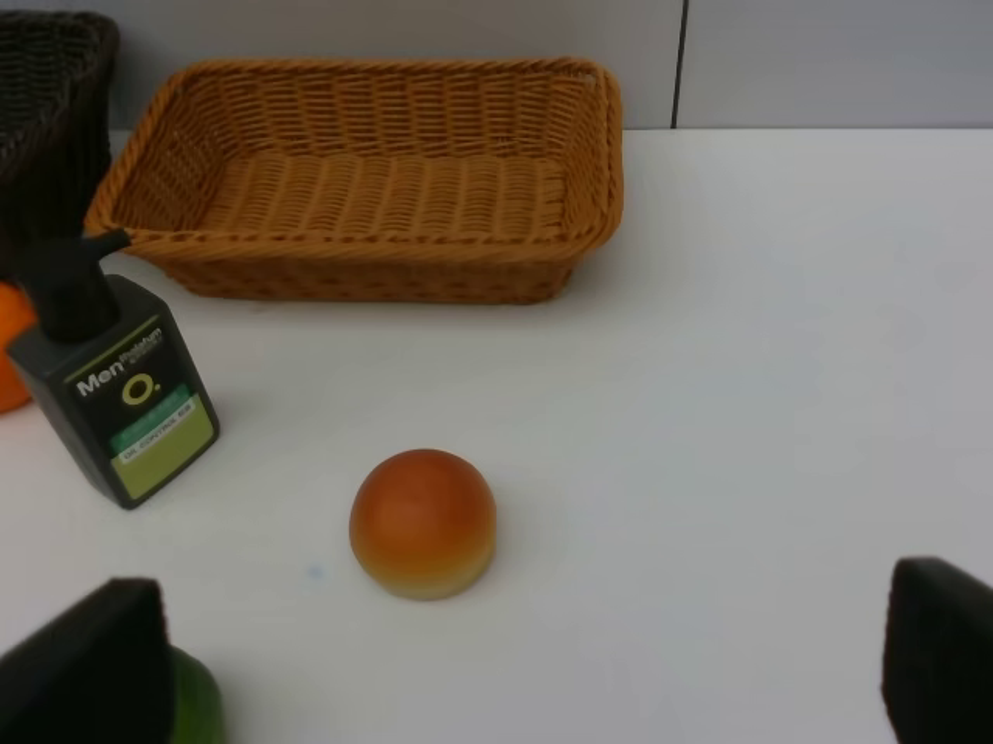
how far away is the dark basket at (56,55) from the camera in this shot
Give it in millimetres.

Roughly 662 millimetres from the viewpoint.

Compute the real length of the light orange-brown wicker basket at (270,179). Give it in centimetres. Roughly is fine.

31 centimetres end to end.

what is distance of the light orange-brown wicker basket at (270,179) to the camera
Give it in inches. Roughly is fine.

The light orange-brown wicker basket at (270,179) sits about 26 inches away.

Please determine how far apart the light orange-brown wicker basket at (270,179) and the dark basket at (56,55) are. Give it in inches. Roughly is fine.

Roughly 7 inches in a straight line.

